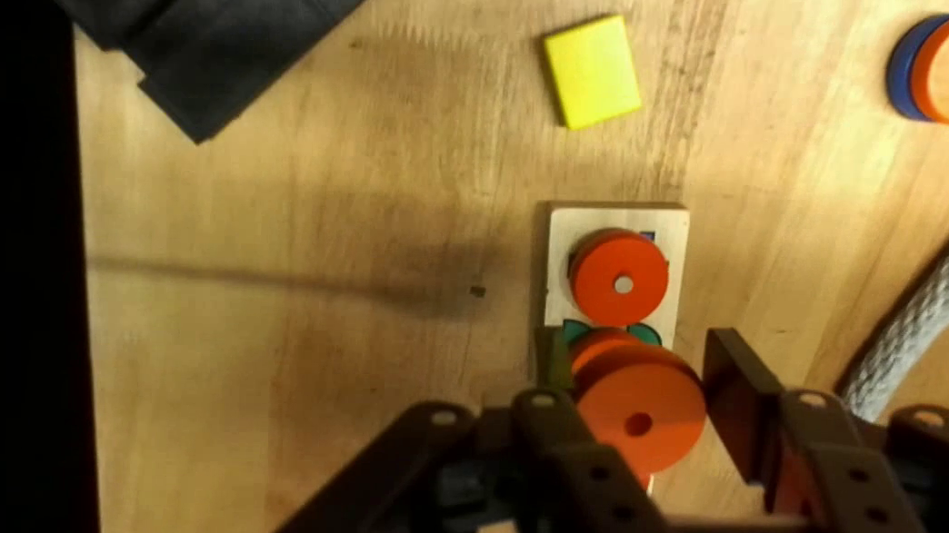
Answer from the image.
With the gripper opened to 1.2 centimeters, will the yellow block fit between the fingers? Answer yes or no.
no
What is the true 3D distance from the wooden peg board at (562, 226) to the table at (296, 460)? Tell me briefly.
Just about 15.8 centimeters.
